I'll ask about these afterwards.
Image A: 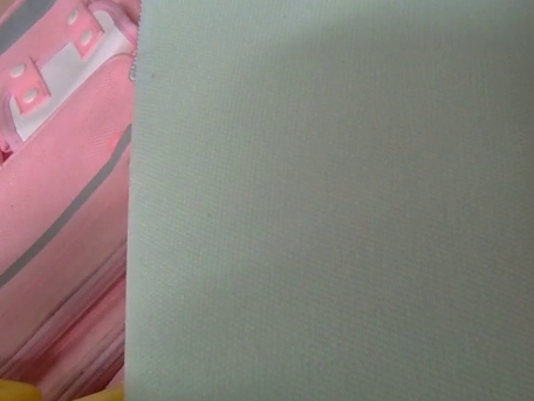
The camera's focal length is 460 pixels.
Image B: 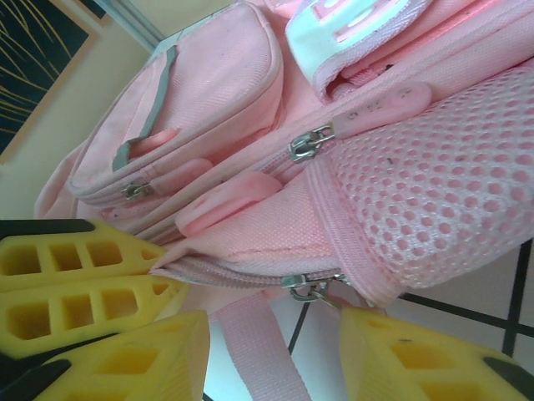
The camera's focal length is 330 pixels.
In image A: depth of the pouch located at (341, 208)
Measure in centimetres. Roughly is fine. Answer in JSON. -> {"answer_cm": 6}
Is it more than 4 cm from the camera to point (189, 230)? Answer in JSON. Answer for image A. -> {"answer": true}
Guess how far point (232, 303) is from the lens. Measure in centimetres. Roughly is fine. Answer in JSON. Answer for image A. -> {"answer_cm": 6}
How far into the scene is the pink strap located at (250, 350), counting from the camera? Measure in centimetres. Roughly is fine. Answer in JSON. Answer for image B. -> {"answer_cm": 15}
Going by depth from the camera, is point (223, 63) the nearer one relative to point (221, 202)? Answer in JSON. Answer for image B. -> {"answer": false}
